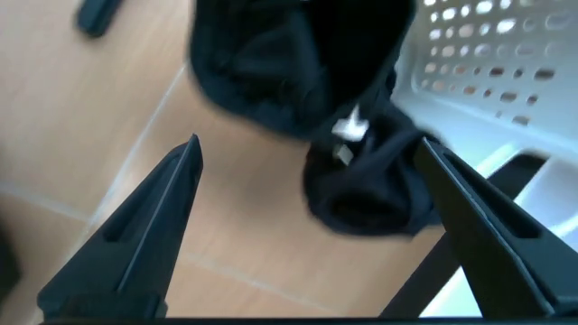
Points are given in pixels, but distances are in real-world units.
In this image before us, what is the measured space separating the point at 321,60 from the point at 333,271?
662mm

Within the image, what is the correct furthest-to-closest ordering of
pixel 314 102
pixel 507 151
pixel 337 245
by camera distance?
pixel 337 245 > pixel 507 151 > pixel 314 102

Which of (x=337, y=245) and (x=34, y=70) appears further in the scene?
(x=337, y=245)

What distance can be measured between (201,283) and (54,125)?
0.440 meters

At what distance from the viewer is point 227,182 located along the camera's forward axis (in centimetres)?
61.0

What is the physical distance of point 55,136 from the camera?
49.7cm

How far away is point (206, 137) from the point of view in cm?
56.6

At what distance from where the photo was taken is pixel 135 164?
54.9cm

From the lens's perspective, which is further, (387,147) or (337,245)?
(337,245)

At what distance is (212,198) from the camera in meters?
0.614

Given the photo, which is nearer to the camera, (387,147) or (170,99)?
(387,147)

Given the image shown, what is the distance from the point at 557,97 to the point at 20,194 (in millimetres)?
860

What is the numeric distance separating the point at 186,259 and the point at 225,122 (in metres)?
0.320

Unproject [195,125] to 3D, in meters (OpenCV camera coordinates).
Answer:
(-0.175, -0.070, 0.553)

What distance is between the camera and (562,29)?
37.8 cm

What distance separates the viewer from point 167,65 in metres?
0.504

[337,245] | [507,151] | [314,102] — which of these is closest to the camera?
[314,102]

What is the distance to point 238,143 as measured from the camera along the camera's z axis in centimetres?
58.8

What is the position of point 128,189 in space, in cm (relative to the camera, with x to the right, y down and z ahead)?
(-30.6, 5.1, 55.9)

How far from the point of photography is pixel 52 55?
457 millimetres

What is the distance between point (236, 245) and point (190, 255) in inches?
4.04

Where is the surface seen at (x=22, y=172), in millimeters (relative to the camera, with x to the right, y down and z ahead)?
(-464, 17, 502)

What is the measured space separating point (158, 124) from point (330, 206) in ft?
1.179
